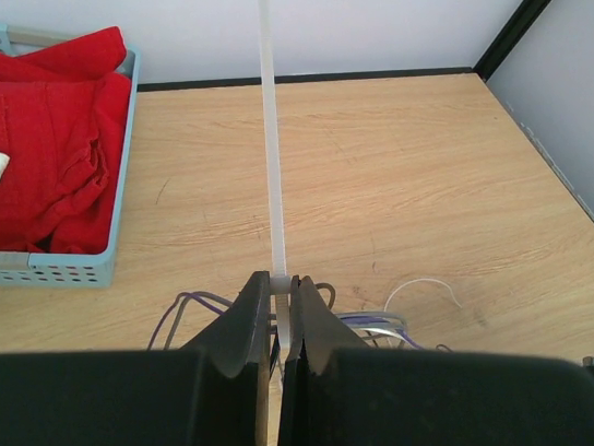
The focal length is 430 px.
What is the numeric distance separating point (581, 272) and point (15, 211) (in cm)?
72.0

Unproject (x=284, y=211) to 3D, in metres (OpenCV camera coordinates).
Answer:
(-0.016, -0.014, 0.539)

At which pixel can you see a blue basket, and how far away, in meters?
(119, 192), 0.394 meters

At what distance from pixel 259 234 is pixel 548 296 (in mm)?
399

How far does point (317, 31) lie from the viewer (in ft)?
2.180

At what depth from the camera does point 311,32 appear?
663mm

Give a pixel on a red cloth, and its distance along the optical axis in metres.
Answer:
(40, 127), 0.442 metres

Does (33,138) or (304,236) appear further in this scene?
(304,236)

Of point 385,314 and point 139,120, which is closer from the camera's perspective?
point 385,314

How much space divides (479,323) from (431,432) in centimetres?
55.2

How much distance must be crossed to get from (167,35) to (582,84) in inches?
26.67

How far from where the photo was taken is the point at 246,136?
591 mm

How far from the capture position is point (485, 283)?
0.562m

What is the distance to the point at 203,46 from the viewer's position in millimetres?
608

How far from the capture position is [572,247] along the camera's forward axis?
644mm

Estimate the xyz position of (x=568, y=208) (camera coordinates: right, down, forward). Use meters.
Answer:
(0.431, -0.023, 0.691)

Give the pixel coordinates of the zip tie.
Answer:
(271, 138)

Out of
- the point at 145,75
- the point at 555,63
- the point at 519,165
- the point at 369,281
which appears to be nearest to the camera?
the point at 369,281

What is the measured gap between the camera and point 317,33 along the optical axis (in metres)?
0.669

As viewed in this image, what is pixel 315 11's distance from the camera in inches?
24.99
